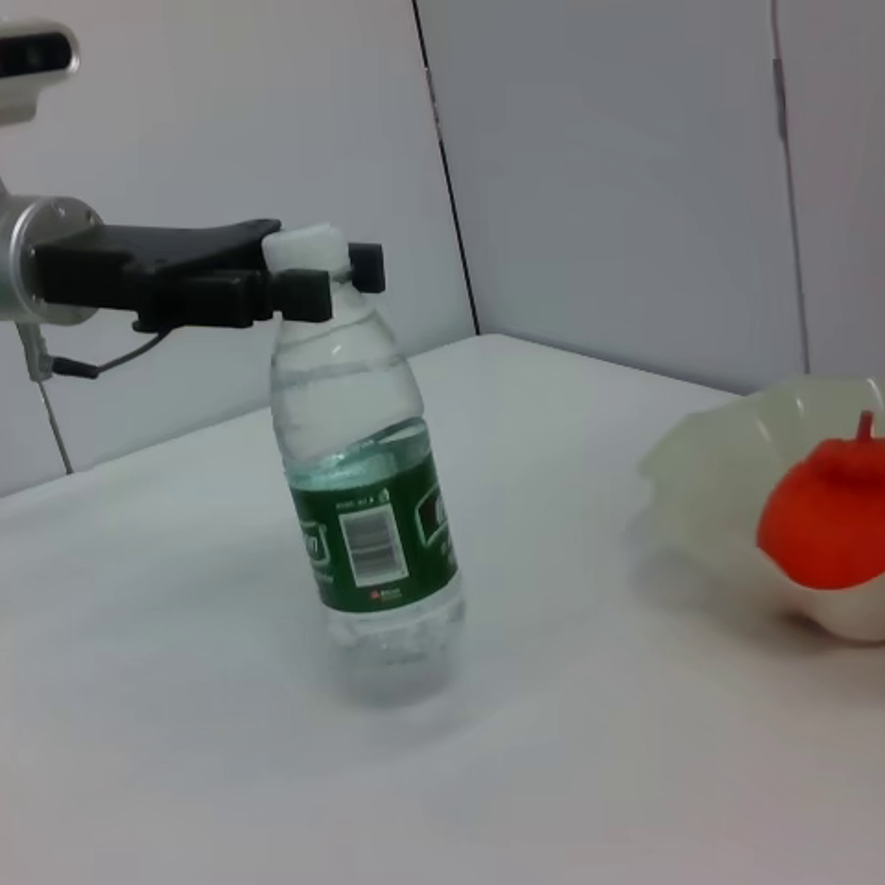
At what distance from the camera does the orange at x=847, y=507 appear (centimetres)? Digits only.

46.7

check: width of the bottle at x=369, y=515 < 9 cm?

yes

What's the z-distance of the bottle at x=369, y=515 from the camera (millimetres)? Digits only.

447

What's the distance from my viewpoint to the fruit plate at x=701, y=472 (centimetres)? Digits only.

56.1

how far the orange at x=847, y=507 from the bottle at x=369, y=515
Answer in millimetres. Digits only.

199

